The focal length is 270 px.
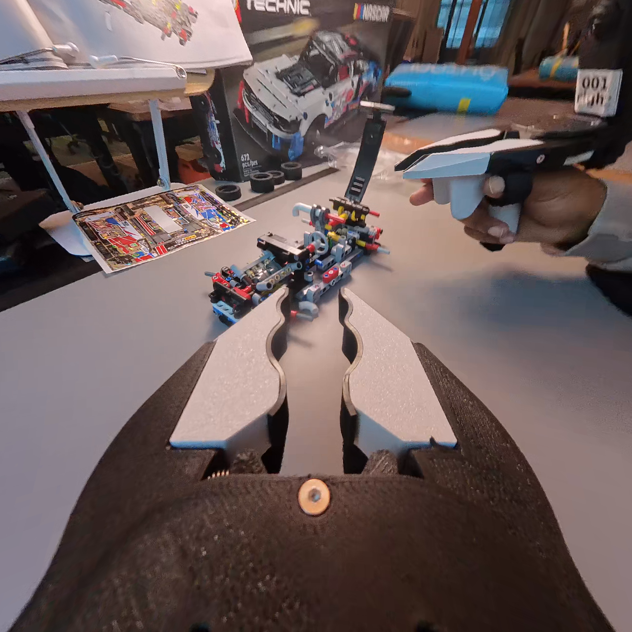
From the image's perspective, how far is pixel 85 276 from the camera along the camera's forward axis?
0.298m

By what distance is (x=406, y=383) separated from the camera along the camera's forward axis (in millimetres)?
79

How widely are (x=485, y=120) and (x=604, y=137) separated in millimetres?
860

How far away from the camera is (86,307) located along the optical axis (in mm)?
263

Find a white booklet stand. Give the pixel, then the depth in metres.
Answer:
(102, 78), 0.279 metres

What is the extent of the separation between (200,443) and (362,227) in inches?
12.48

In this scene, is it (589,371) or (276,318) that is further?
(589,371)

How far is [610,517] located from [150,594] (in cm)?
23.0

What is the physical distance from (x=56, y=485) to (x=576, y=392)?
0.357m

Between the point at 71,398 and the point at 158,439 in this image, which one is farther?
the point at 71,398

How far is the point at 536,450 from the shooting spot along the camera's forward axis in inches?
6.85

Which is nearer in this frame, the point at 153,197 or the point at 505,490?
the point at 505,490

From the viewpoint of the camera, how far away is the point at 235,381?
0.079 m

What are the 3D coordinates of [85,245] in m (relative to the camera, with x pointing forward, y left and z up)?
(0.335, 0.292, 0.089)

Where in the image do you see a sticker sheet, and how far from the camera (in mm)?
(160,225), 379 mm

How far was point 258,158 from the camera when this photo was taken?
518 millimetres

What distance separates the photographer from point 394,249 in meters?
0.352

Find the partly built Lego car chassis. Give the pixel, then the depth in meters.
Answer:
(297, 260), 0.248 meters

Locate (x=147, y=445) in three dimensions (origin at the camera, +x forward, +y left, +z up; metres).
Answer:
(0.062, 0.040, -0.031)

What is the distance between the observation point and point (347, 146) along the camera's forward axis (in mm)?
511
